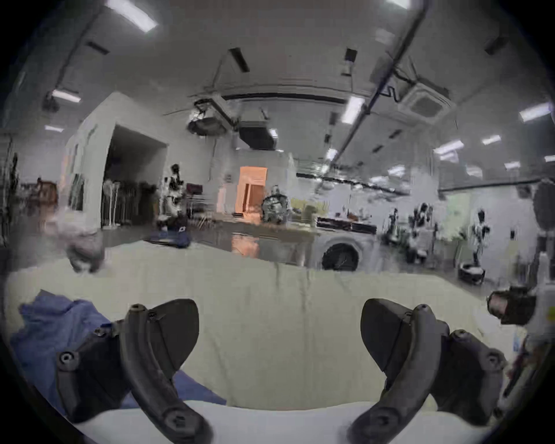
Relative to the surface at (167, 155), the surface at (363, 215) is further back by 3.27 meters.
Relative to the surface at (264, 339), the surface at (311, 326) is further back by 0.07 meters.
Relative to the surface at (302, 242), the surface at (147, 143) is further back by 2.10 meters.
